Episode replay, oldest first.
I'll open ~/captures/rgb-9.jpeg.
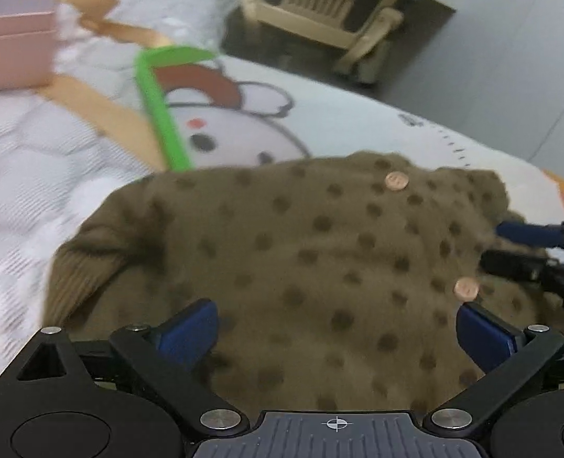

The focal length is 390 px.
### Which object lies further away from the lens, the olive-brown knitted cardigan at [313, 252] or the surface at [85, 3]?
surface at [85, 3]

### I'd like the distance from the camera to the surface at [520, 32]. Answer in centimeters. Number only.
98.9

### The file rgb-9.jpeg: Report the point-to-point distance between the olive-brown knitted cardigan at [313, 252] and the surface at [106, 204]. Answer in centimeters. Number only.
10.7

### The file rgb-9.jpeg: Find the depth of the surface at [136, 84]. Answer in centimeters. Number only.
31.5

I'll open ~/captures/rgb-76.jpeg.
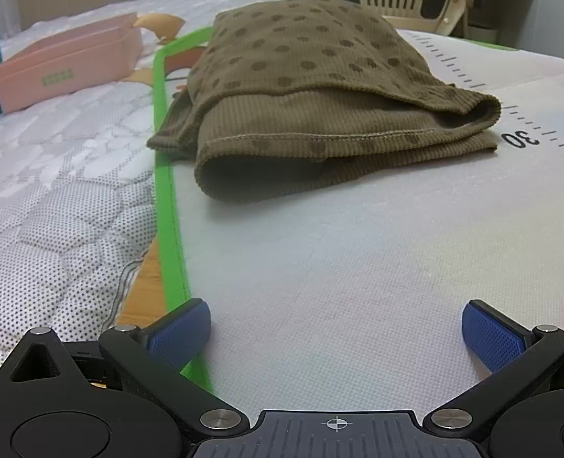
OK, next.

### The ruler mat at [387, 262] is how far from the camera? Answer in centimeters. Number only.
17.6

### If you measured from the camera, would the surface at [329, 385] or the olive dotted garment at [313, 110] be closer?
surface at [329, 385]

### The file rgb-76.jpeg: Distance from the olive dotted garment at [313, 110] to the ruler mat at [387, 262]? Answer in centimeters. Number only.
9.7

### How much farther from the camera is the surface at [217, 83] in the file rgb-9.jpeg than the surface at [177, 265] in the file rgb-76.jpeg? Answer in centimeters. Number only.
13.3

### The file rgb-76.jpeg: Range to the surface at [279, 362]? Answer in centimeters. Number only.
14.3

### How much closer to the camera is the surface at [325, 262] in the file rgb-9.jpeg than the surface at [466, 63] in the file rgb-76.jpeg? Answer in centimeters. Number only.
16.9

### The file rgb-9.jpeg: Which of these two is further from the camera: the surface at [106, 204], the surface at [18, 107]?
surface at [18, 107]

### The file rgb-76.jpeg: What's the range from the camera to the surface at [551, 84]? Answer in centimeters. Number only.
32.5

